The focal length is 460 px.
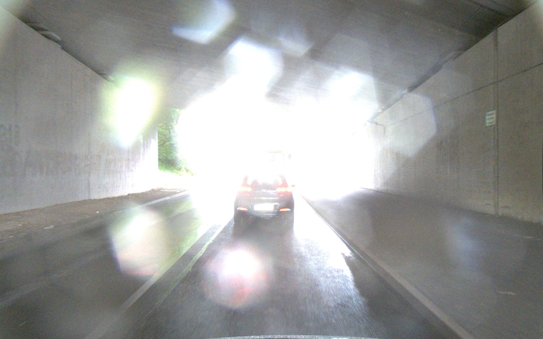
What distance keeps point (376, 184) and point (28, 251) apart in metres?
23.3

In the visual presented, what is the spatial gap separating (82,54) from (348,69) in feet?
35.7

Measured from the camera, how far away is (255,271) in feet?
39.5

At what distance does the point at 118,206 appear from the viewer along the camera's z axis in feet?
54.4

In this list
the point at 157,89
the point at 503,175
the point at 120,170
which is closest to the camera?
the point at 503,175

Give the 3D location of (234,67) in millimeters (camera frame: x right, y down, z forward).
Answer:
(-1763, -4055, 19667)

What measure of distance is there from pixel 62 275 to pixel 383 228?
22.9 feet

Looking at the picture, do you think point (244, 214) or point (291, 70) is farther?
point (291, 70)

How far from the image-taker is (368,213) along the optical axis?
47.2ft

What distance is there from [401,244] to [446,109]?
33.1 ft

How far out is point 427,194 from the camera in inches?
769

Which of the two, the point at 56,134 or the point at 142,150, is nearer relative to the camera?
the point at 56,134

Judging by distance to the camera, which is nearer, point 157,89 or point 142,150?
point 157,89

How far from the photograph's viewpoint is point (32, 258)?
7732 mm

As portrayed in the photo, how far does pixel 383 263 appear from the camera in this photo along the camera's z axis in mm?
6899

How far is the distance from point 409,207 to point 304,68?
719 centimetres

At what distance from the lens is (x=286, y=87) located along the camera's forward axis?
2295 centimetres

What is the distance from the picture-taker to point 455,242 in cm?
885

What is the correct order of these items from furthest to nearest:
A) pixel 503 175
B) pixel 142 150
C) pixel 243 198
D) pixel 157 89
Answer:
1. pixel 142 150
2. pixel 157 89
3. pixel 503 175
4. pixel 243 198

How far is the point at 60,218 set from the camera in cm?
1255

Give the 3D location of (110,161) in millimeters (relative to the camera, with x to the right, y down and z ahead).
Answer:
(-7556, -233, 20799)

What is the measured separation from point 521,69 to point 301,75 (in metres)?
10.1

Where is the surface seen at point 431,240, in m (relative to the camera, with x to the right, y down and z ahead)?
(3.10, 1.40, 9.11)
